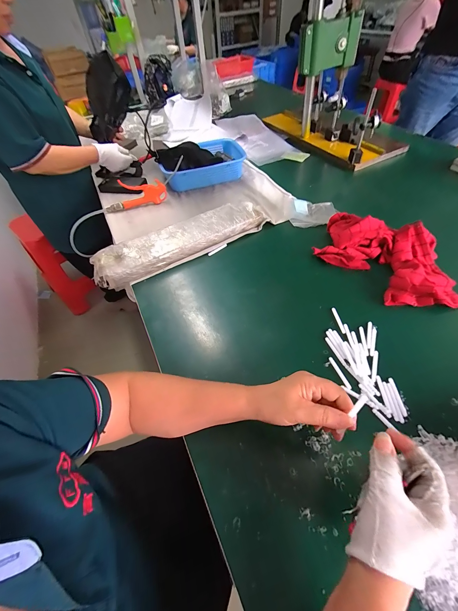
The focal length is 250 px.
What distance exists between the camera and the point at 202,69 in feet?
4.42

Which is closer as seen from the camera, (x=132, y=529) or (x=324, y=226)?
(x=132, y=529)

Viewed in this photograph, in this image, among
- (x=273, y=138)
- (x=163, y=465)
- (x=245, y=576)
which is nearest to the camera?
(x=245, y=576)

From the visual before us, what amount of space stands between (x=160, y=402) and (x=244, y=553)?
0.675 ft

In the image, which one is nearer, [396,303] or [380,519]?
[380,519]

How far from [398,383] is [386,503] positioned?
236 mm

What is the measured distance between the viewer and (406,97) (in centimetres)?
122.8

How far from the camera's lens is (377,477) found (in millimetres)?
242

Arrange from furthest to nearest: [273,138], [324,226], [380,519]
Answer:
[273,138], [324,226], [380,519]

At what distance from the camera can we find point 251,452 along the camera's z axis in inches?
14.43

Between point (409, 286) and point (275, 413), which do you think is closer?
point (275, 413)

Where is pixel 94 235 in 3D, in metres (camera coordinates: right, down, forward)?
(-0.463, -0.240, 0.863)

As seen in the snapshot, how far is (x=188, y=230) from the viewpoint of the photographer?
0.64 metres

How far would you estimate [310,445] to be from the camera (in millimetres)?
364

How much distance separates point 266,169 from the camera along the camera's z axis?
98.5 cm

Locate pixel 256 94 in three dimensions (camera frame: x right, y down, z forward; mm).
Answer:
(159, -1237, 1467)

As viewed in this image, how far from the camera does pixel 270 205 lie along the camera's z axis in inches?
28.69

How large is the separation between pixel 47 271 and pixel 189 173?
120.2 centimetres

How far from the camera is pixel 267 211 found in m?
0.70

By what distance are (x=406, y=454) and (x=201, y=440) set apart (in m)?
0.26

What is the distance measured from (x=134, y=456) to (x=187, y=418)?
23.8 cm

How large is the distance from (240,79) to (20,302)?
1986mm

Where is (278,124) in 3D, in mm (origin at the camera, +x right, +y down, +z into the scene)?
(221, -812, 1125)
